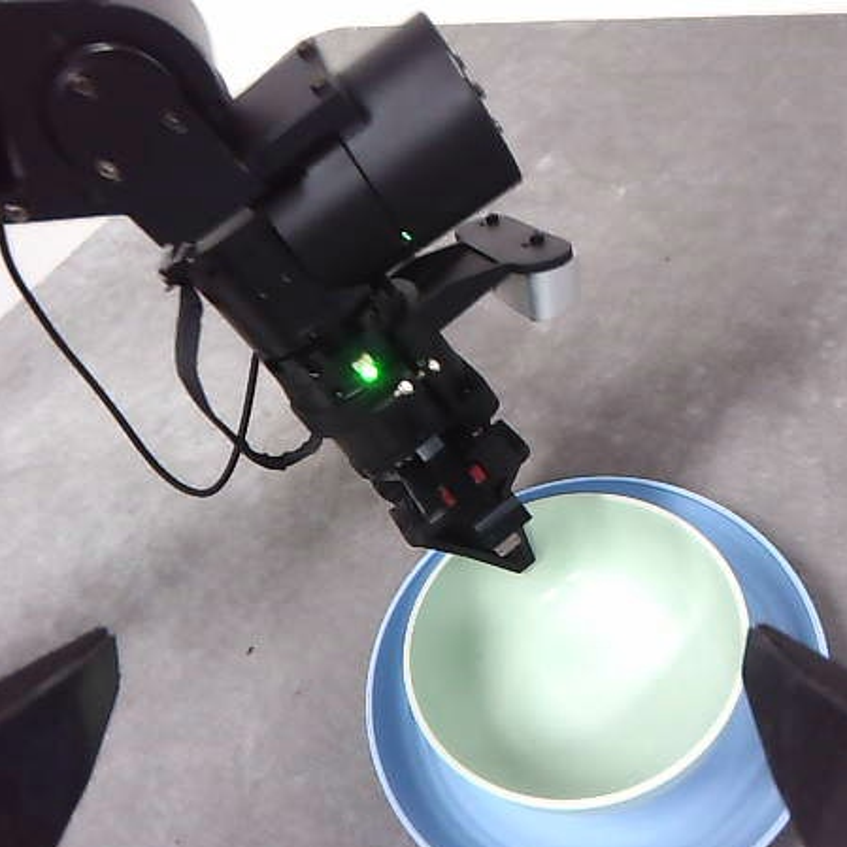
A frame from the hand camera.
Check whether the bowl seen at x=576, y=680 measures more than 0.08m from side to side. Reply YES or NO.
YES
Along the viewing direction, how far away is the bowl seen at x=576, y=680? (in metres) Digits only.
0.374
